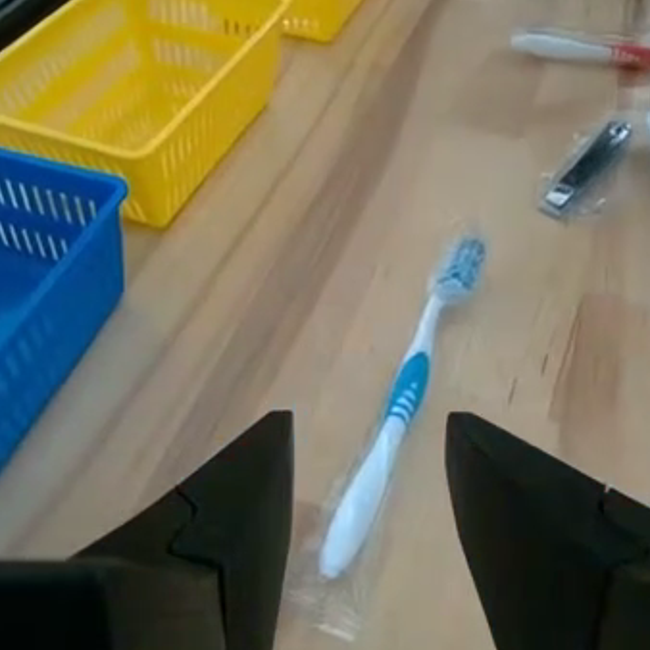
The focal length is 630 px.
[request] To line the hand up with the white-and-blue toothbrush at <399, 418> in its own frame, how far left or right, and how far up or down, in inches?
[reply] 0.8 in right, 2.1 in down
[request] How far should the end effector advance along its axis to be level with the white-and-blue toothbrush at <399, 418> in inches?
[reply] 4.5 in
